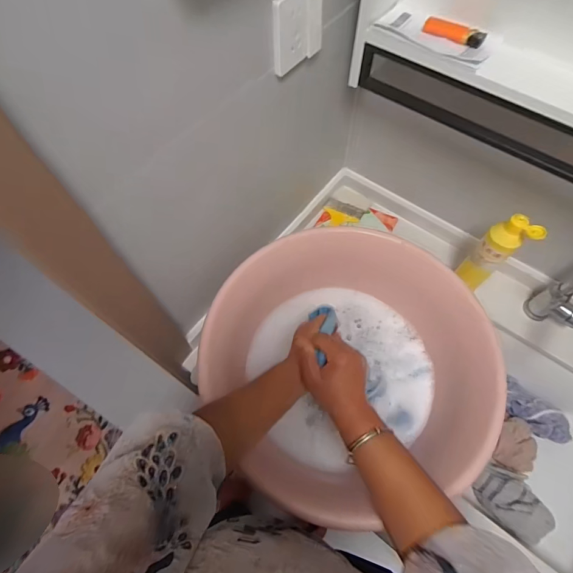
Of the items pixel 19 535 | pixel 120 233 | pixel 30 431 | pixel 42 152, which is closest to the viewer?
pixel 42 152

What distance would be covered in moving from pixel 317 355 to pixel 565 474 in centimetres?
61.2

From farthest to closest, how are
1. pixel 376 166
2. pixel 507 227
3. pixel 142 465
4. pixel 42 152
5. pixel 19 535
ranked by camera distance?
pixel 19 535, pixel 376 166, pixel 507 227, pixel 142 465, pixel 42 152

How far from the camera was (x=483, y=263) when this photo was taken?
2.121 feet

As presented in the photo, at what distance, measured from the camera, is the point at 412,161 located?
796mm

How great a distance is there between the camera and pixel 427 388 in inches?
24.42

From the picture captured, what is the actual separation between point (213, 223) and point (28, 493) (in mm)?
1290

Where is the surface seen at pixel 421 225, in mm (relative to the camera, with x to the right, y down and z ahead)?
(311, -140, 823)

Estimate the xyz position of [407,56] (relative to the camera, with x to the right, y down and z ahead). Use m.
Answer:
(0.168, -0.318, 0.496)

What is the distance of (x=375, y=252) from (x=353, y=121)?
33.3 cm

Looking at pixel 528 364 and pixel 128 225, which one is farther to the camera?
pixel 528 364

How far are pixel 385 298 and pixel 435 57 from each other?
14.43 inches

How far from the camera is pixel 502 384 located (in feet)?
1.610

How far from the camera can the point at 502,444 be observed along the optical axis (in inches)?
28.15

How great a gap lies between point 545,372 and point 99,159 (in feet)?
2.869

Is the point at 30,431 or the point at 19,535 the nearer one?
the point at 19,535

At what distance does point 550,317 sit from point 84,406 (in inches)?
62.11

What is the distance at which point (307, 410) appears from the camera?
0.601 meters

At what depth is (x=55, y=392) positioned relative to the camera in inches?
57.51

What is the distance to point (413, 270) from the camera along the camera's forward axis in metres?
0.613

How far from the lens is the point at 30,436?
4.446ft

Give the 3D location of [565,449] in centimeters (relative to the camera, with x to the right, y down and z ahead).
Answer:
(55.1, 32.1, 71.2)
